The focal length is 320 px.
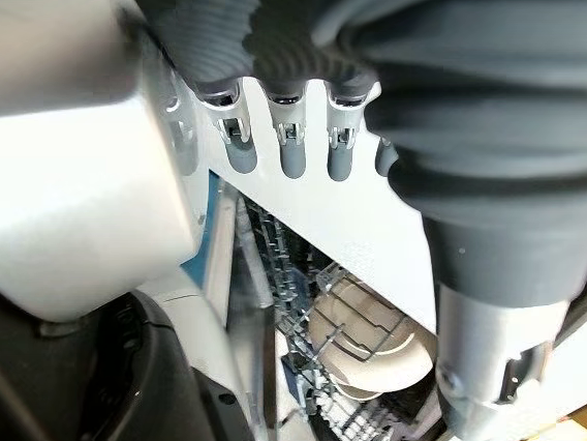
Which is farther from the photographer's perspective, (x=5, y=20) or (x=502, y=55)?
(x=5, y=20)

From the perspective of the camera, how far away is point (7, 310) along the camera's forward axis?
6.9 cm

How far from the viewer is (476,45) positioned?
47mm

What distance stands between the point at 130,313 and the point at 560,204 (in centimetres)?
11.5

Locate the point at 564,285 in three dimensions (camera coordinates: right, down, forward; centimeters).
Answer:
(5.3, 1.3, 6.0)

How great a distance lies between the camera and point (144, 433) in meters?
0.080

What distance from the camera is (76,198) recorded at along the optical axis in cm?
7.3

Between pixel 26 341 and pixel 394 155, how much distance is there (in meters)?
0.133

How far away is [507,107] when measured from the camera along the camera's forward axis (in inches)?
1.89

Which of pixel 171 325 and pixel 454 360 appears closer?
pixel 454 360

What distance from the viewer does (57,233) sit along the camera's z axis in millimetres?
73

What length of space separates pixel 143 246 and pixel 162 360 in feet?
0.119

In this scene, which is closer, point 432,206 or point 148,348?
point 432,206

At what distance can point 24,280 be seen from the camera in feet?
0.234

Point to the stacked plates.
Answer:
(375, 339)

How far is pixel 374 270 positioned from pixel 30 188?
0.423m

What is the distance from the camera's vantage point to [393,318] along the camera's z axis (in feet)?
1.575

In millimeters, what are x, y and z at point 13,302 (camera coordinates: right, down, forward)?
(-58, 17, 71)
